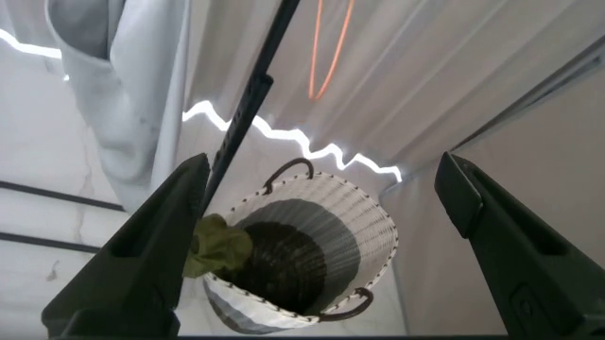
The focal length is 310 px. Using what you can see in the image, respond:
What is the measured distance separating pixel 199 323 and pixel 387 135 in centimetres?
106.4

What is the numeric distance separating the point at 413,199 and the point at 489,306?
0.518 meters

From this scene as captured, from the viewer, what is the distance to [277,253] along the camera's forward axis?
110.0cm

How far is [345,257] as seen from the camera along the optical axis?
0.957 m

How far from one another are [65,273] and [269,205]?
582mm

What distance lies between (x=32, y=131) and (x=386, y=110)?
4.142 feet

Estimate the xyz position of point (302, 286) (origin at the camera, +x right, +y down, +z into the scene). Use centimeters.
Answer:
(0.9, 39.9, 105.3)

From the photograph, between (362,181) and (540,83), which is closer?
(540,83)

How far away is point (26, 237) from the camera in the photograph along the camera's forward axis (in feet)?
2.690

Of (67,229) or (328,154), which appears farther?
(328,154)

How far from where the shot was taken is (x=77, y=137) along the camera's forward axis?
1.018m

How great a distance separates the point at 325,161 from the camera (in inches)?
58.57

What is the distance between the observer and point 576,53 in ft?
3.416

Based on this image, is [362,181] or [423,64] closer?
[423,64]

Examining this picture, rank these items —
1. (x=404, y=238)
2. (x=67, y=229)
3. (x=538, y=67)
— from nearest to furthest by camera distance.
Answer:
(x=67, y=229), (x=538, y=67), (x=404, y=238)

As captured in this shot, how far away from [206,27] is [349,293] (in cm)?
94.9

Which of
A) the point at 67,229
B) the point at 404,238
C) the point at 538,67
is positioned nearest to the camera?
the point at 67,229

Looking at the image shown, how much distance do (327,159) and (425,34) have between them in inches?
27.24

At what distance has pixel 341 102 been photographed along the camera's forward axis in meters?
1.258

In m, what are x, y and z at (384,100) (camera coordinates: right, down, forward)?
(0.344, -0.287, 1.237)

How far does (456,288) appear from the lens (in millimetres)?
1087

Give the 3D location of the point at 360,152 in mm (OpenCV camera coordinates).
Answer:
(301, -92, 1506)

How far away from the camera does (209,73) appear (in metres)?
1.183
